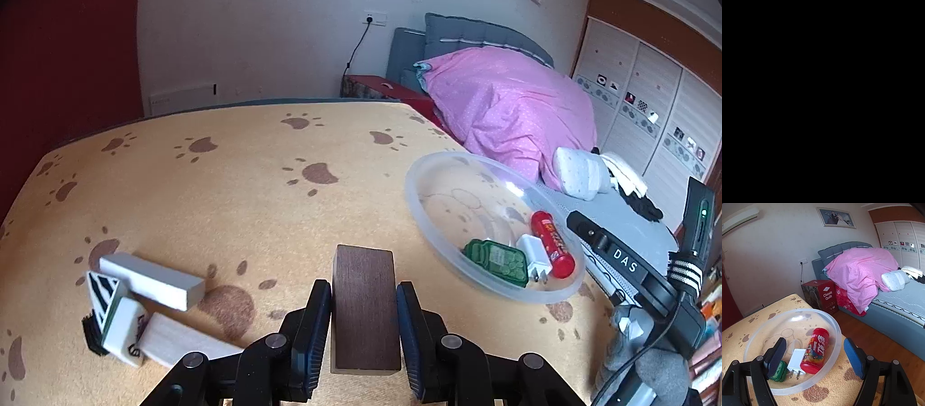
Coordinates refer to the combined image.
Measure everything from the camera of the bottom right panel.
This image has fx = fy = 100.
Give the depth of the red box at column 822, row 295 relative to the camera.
Close to 1.307 metres.
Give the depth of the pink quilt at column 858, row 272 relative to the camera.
Close to 0.947 metres.
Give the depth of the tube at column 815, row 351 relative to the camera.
Close to 0.135 metres.
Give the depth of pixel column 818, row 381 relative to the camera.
Close to 0.094 metres.
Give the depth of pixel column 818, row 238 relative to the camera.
Close to 1.570 metres.
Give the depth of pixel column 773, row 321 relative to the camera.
Close to 0.254 metres.
